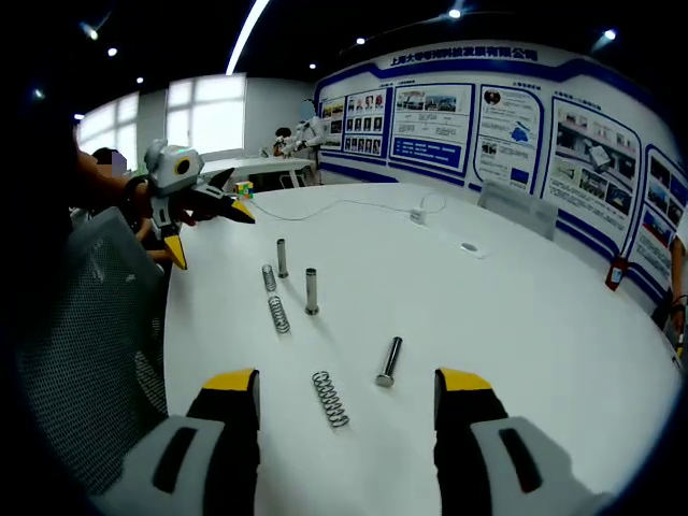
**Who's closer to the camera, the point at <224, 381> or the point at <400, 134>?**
point at <224, 381>

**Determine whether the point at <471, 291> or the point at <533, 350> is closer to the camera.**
point at <533, 350>

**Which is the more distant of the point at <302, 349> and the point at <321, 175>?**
point at <321, 175>

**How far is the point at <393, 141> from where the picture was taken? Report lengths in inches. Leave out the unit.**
104.4

